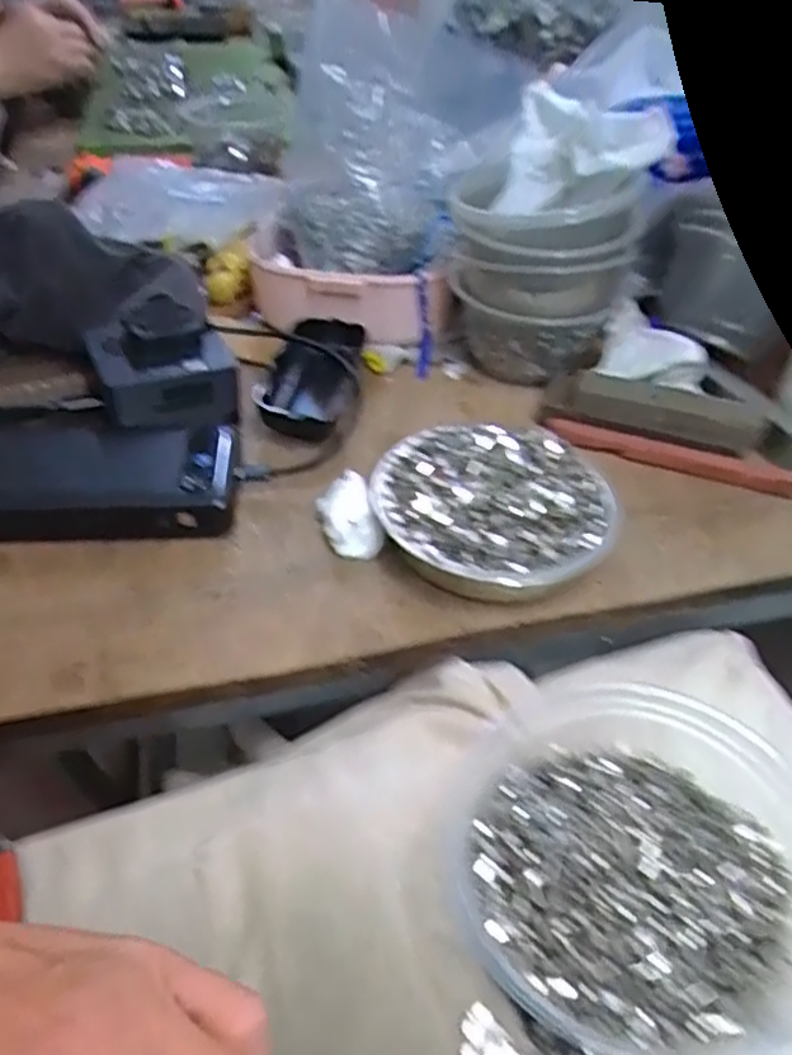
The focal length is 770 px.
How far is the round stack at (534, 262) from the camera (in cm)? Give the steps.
Opposite edges: (506, 159), (506, 381)
Physical size ≈ 14.4 cm
Size in pixels = 381 - 159 = 222 px
Distance = focal length * physical size / size in pixels = 770 * 14.4 / 222 = 49.9 cm
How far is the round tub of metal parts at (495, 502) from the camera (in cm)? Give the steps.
Opposite edges: (373, 512), (621, 514)
Physical size ≈ 12.9 cm
Size in pixels = sqrt((621 - 373)^2 + (514 - 512)^2) = 248 px
Distance = focal length * physical size / size in pixels = 770 * 12.9 / 248 = 40.1 cm
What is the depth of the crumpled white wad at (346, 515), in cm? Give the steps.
Opposite edges: (338, 477), (369, 560)
Physical size ≈ 4.6 cm
Size in pixels = sqrt((369 - 338)^2 + (560 - 477)^2) = 89 px
Distance = focal length * physical size / size in pixels = 770 * 4.6 / 89 = 39.8 cm
